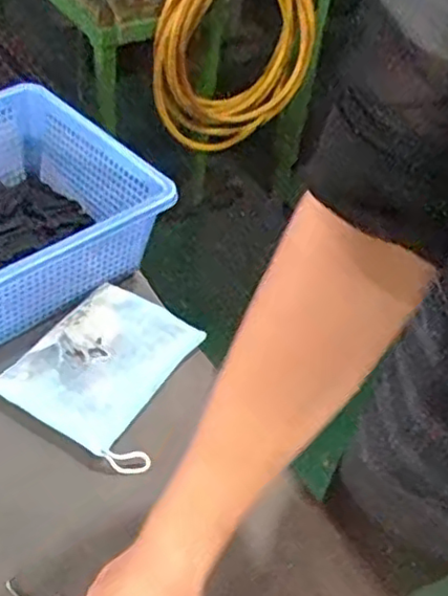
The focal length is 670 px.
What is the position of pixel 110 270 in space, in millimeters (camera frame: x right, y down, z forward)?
(-112, -24, 660)

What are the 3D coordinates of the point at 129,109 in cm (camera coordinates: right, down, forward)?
(-22.1, -41.7, 160.7)

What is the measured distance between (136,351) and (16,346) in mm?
117

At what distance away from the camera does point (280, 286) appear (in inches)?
13.48

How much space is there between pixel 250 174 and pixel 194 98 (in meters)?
0.360

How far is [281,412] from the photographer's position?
334mm

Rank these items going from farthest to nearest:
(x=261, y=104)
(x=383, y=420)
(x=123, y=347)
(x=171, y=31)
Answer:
(x=261, y=104)
(x=171, y=31)
(x=123, y=347)
(x=383, y=420)

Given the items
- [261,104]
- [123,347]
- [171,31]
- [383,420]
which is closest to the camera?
[383,420]

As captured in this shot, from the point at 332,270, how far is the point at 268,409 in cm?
7.4

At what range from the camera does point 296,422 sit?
33.5 centimetres

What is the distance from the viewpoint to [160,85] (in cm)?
153.0

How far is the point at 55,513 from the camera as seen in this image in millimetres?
488

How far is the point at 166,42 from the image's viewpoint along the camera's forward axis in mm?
1470

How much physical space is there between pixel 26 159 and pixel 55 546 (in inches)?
17.93

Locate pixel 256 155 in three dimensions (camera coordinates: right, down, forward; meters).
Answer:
(0.080, -0.369, 1.912)

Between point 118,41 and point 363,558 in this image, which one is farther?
point 118,41

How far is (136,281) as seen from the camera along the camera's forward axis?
696mm

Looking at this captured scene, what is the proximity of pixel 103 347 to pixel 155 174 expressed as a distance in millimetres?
168

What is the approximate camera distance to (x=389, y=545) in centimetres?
49.1

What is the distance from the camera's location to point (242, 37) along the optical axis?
279.0 cm

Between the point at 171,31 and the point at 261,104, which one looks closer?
the point at 171,31

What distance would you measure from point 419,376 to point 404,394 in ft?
0.081

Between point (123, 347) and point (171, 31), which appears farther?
point (171, 31)
